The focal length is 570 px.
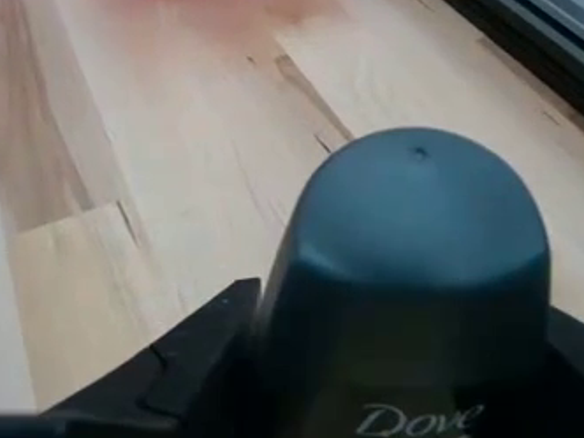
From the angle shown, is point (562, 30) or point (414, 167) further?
point (562, 30)

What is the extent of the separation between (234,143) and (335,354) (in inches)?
6.67

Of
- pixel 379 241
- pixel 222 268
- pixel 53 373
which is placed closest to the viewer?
pixel 379 241

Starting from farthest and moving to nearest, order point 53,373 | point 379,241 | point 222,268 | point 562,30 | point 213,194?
point 562,30, point 213,194, point 222,268, point 53,373, point 379,241

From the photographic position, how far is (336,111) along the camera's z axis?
238mm

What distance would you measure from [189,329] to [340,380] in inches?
1.02

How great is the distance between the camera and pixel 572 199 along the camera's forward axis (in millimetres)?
206

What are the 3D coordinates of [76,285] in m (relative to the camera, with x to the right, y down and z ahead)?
(-0.068, 0.021, 0.185)

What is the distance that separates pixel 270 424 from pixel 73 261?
0.133m

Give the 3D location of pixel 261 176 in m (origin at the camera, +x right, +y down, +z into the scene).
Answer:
(-0.011, -0.016, 0.215)

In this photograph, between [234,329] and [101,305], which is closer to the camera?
[234,329]

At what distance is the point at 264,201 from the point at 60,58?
12.9 centimetres

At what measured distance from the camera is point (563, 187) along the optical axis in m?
0.210

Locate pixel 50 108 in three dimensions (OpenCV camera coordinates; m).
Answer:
(-0.101, -0.046, 0.241)

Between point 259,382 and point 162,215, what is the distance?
0.435 ft

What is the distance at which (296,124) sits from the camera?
0.767 ft

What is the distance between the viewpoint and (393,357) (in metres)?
0.064

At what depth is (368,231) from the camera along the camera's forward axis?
64 mm

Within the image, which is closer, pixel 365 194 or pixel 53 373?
pixel 365 194

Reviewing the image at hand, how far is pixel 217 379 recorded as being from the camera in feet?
0.229

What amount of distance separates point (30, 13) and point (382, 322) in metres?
0.289

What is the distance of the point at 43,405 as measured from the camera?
16.0 centimetres

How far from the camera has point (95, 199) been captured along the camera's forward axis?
209 millimetres
